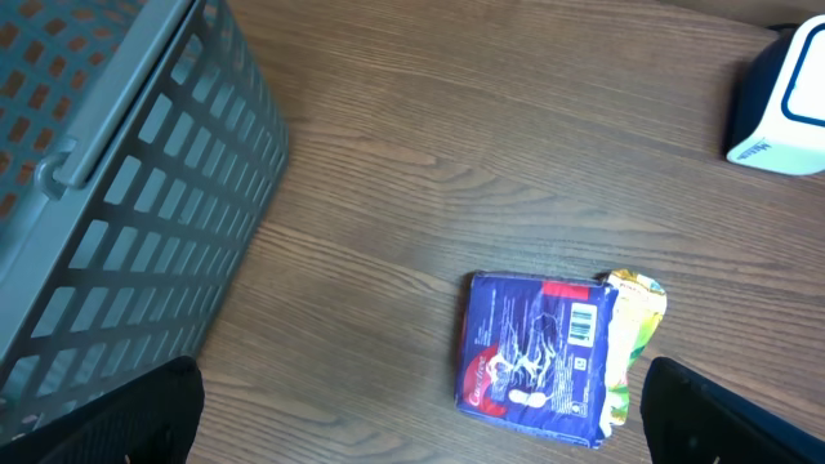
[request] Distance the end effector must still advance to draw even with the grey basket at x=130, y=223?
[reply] 14.0 cm
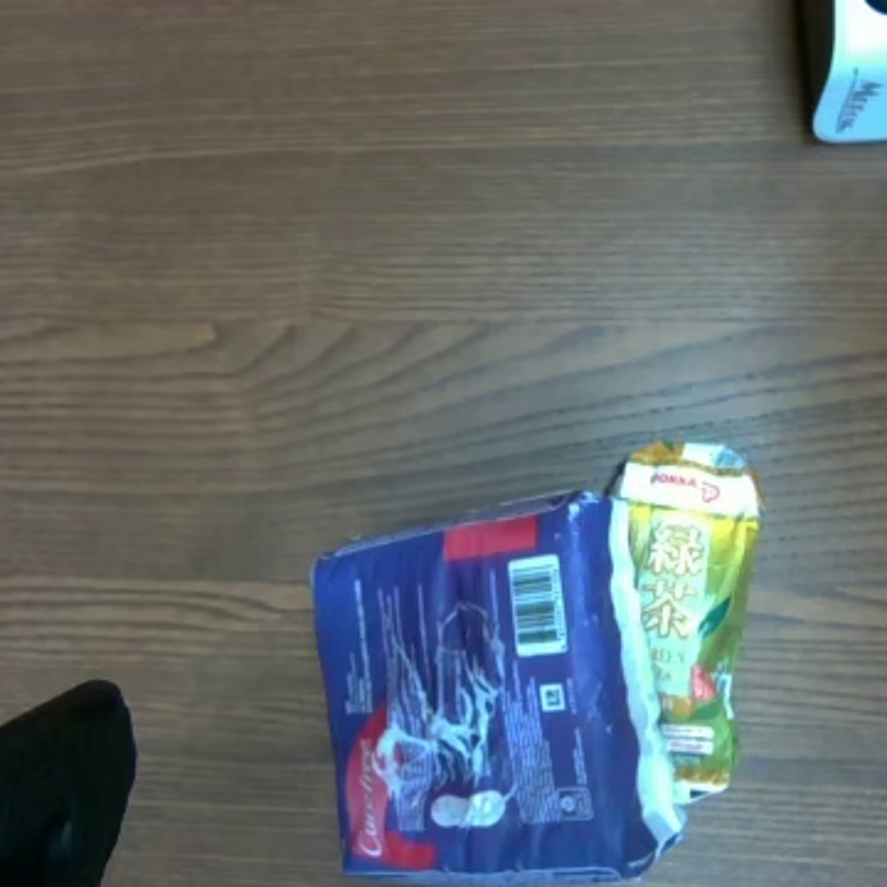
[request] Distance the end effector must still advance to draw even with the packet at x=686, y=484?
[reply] 21.8 cm
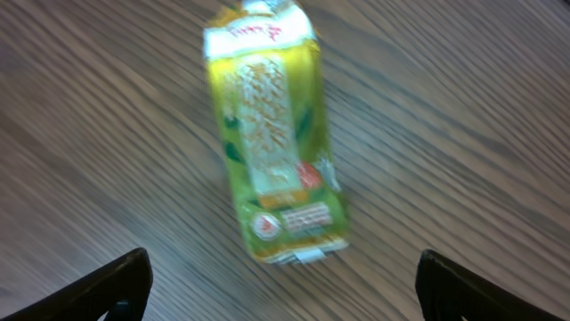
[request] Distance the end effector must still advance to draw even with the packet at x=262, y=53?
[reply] 8.5 cm
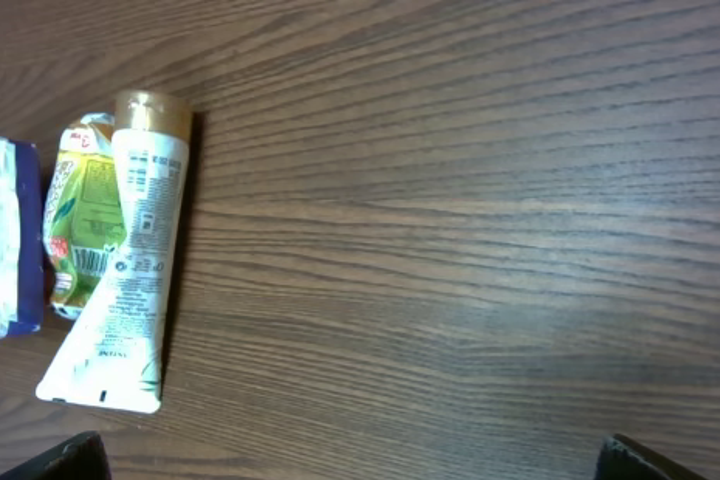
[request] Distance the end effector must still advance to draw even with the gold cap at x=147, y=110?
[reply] 25.1 cm
